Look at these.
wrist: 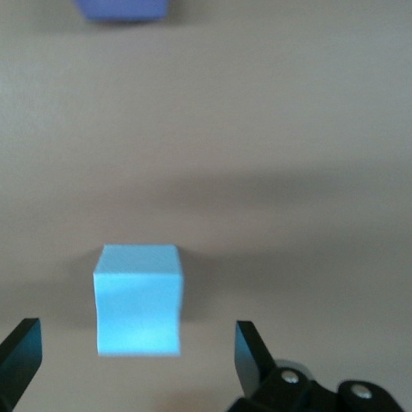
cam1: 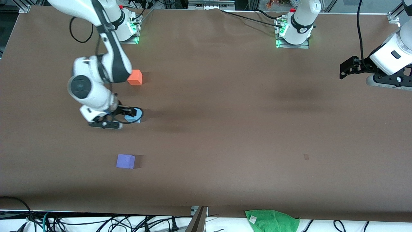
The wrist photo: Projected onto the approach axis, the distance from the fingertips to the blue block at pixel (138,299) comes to 55 mm.
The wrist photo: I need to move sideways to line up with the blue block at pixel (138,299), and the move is 5 mm left.
